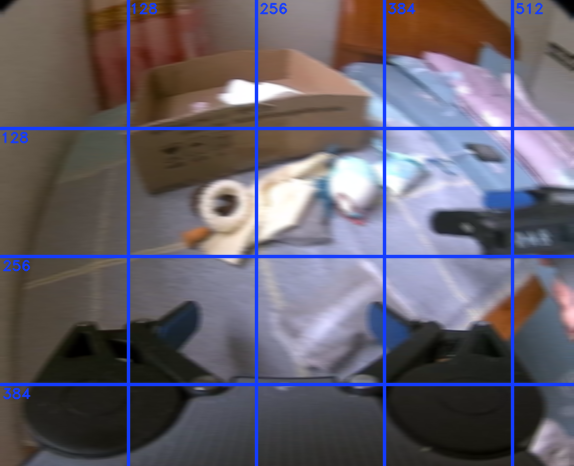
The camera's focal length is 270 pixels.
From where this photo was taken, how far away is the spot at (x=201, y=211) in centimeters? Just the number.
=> 21.1
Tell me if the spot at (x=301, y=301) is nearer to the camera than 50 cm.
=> Yes
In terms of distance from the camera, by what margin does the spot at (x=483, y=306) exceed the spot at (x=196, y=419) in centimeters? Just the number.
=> 14.3
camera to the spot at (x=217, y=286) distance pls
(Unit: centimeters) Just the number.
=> 19.7
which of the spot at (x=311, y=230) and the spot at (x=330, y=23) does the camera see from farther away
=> spot at (x=330, y=23)
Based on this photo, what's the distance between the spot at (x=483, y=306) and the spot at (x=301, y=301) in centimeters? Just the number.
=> 17.0
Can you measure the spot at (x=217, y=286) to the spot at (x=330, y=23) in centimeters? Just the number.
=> 131.0
